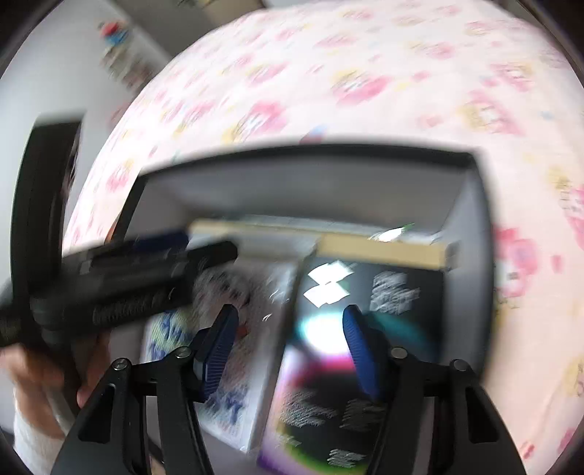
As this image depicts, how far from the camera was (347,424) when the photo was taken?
0.111 m

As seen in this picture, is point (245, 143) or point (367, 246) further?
point (245, 143)

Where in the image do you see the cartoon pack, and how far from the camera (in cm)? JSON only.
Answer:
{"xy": [257, 338], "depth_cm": 15.6}

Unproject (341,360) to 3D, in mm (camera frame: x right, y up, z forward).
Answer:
(34, -72, 131)

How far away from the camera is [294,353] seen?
143mm

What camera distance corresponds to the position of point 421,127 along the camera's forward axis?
7.12 inches

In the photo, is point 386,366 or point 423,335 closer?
point 386,366

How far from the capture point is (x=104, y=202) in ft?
1.288

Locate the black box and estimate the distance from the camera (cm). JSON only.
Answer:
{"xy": [365, 292], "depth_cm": 14.3}

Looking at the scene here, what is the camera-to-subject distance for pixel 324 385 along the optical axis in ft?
0.417

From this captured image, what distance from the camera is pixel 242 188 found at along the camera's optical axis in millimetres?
158

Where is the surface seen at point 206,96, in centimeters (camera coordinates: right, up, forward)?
(-18.1, 33.1, 38.0)

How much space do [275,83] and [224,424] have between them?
451mm

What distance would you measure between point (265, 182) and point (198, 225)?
4.88 inches

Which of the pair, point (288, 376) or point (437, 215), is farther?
point (288, 376)

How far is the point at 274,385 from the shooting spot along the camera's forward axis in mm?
139

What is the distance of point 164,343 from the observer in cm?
19.5

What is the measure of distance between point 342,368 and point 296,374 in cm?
3.2

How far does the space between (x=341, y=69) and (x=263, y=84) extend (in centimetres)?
13.5
